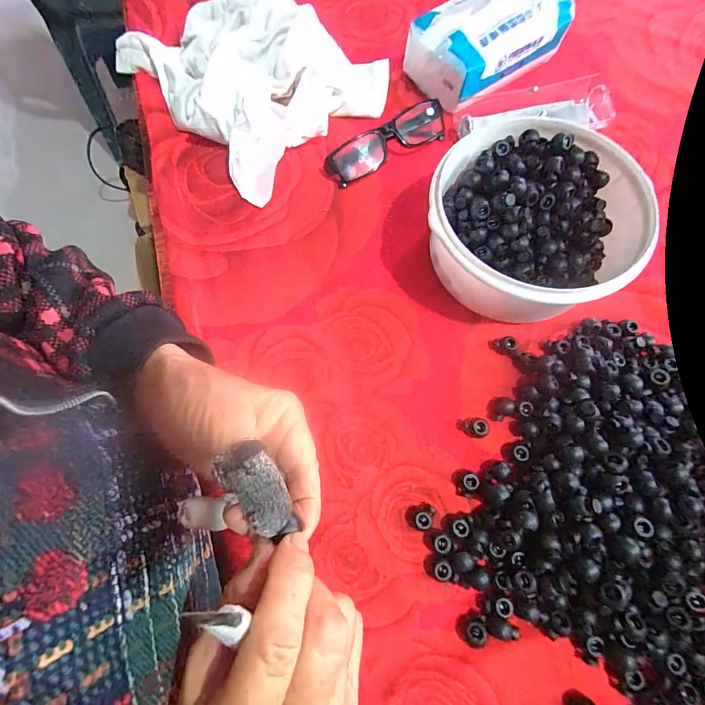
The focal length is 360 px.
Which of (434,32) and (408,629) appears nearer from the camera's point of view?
(408,629)

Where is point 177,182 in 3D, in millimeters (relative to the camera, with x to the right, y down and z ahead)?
(-177, -171, 368)

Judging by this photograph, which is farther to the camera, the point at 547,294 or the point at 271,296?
the point at 271,296

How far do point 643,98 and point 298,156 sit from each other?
0.396m

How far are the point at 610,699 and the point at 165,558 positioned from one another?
0.288 meters

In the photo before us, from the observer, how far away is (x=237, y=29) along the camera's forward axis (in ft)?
1.255

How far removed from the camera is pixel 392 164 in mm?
382

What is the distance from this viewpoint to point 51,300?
22.9cm

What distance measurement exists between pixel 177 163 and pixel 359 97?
0.210 metres

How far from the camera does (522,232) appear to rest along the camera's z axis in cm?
29.8

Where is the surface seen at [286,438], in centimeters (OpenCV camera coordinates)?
(-3.8, 5.0, 21.0)

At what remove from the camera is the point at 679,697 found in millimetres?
222

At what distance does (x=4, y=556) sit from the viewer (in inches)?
5.56

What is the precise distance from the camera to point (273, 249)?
34.8 centimetres

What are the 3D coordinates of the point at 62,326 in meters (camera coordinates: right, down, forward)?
(-0.184, -0.017, 0.231)

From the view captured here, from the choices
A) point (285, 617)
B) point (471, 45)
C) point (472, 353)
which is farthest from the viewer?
point (471, 45)

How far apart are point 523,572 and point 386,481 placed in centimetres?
10.7

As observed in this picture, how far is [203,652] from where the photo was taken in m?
0.156

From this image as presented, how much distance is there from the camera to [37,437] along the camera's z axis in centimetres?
17.3

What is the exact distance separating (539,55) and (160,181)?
433 mm

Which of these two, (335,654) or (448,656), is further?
(448,656)

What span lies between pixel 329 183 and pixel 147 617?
37.1 centimetres

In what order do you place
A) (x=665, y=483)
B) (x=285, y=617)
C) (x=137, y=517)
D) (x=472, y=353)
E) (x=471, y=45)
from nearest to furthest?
(x=285, y=617) → (x=137, y=517) → (x=665, y=483) → (x=472, y=353) → (x=471, y=45)
